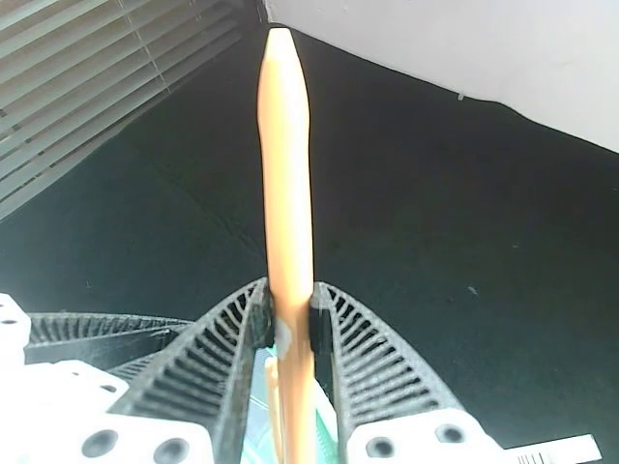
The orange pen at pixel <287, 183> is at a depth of 121 mm.
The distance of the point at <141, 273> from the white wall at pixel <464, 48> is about 466 mm.
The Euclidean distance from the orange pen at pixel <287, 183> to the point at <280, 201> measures 6 mm.
